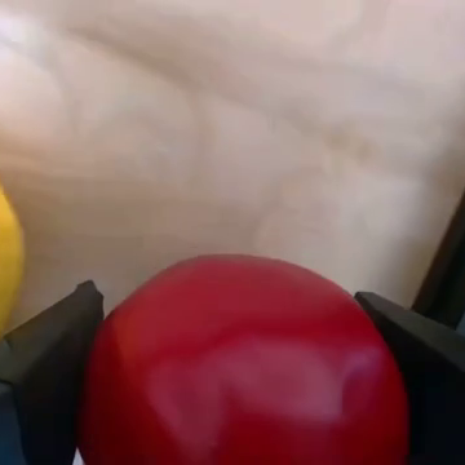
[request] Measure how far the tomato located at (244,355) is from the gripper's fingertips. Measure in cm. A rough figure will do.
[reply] That's about 4 centimeters.
